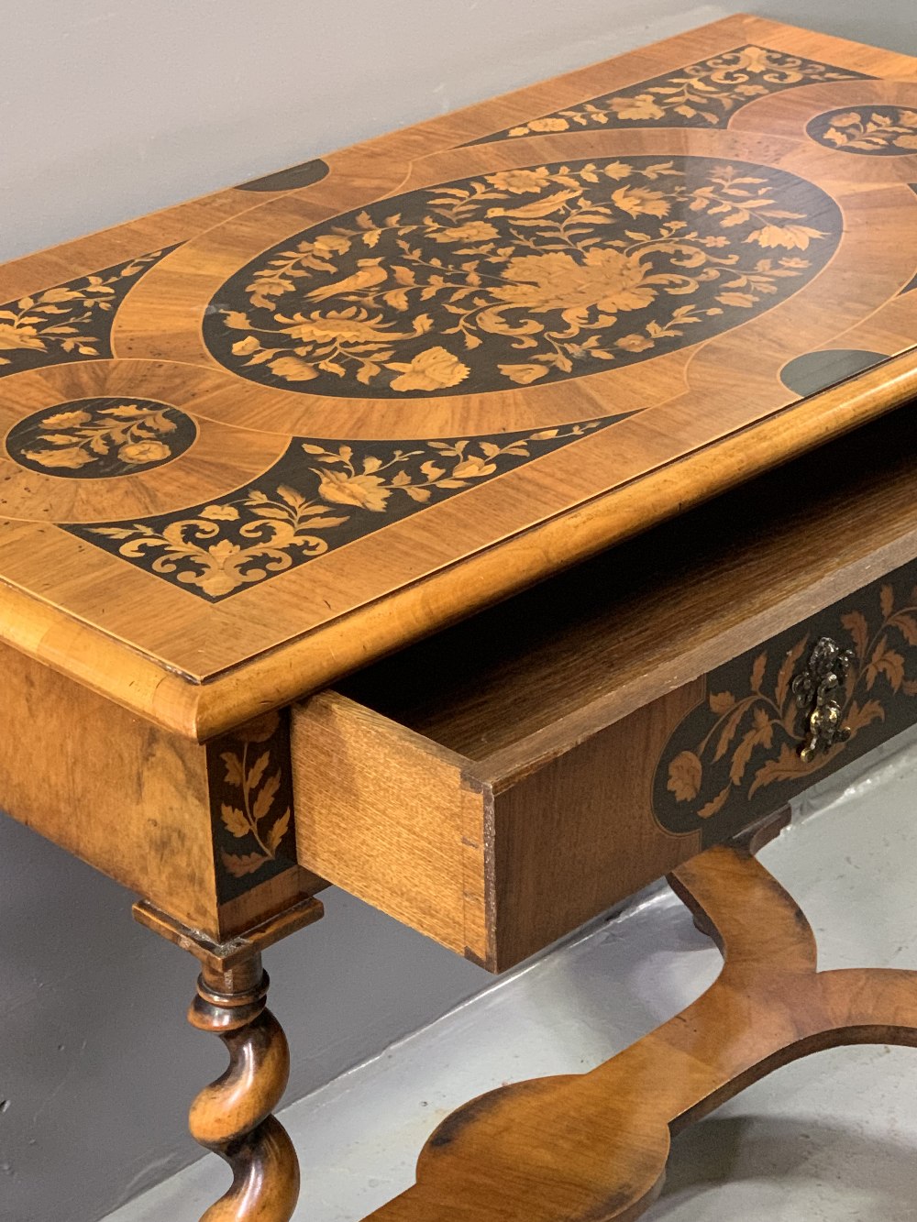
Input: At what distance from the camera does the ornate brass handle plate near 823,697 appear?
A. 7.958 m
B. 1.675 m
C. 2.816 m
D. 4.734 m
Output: B. 1.675 m
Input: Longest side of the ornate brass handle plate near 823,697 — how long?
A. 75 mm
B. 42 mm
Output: A. 75 mm
